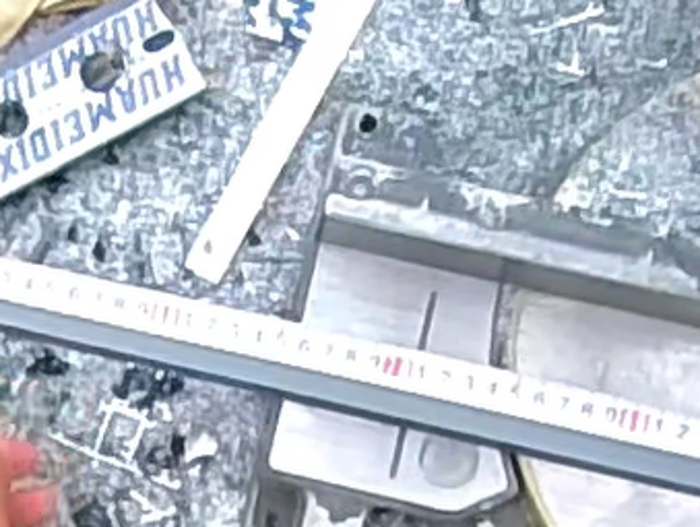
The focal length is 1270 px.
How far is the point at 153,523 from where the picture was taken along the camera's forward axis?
62.1 centimetres

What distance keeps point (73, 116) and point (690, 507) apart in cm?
34.6

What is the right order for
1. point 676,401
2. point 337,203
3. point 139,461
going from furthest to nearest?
point 139,461 > point 676,401 > point 337,203

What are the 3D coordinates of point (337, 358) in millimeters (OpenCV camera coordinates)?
(-5, 40, 527)

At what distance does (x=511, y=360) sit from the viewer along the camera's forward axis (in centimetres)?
56.3

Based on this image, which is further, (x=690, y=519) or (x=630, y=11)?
(x=630, y=11)

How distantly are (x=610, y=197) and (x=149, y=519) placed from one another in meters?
0.270

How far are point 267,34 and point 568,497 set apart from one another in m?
0.281

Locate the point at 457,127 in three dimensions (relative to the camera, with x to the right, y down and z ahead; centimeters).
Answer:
(5.3, -6.8, 64.5)

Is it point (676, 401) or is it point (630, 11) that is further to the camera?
point (630, 11)

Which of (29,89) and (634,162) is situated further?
(29,89)

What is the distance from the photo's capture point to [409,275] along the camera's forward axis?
56.7 centimetres

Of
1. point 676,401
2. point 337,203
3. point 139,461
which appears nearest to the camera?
point 337,203

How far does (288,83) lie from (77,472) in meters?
0.225

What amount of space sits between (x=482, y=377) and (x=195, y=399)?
168 millimetres

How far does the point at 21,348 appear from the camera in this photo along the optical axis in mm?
637

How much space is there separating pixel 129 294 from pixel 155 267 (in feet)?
0.359

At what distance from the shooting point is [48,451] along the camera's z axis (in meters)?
0.623

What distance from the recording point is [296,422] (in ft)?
1.819

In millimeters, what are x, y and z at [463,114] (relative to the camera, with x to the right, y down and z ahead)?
(56, -74, 645)

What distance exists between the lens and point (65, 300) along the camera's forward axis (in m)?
0.531

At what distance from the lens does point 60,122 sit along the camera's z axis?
63.2 centimetres

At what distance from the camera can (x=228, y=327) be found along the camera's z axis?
0.533 metres
